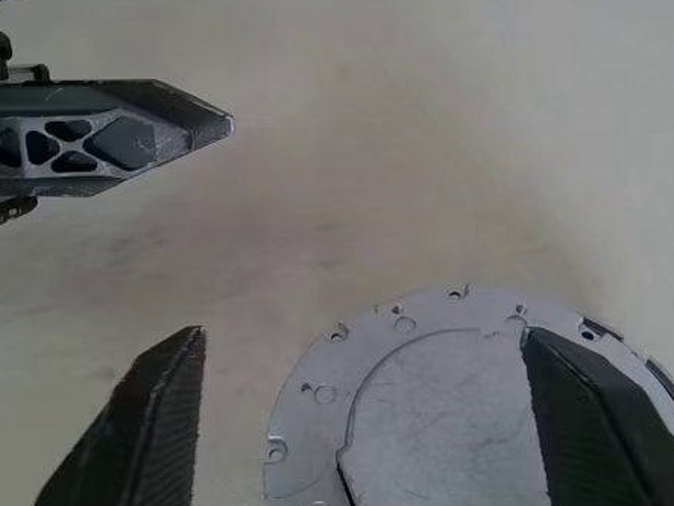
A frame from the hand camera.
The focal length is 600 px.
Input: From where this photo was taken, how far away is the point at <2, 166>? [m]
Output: Roughly 0.153 m
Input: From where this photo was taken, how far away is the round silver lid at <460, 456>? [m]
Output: Roughly 0.115 m
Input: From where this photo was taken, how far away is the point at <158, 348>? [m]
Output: Roughly 0.092 m
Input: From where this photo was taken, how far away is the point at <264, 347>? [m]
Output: Roughly 0.198 m
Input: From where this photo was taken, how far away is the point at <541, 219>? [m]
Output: Roughly 0.223 m
